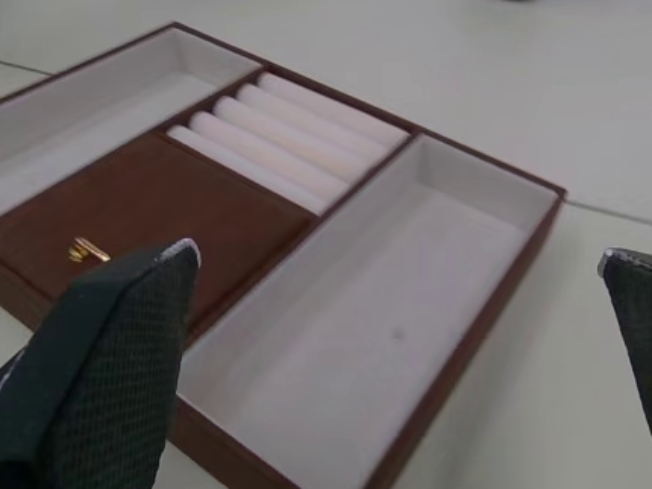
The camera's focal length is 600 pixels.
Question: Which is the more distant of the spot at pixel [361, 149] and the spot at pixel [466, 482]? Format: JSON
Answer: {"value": "spot at pixel [361, 149]"}

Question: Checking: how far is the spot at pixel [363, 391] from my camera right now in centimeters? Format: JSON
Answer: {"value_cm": 19.0}

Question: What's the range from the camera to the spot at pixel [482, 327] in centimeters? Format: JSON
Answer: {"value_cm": 20.1}

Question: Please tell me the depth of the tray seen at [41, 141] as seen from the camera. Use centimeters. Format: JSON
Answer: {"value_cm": 28.3}

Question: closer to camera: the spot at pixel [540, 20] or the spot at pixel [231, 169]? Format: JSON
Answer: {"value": "spot at pixel [231, 169]"}

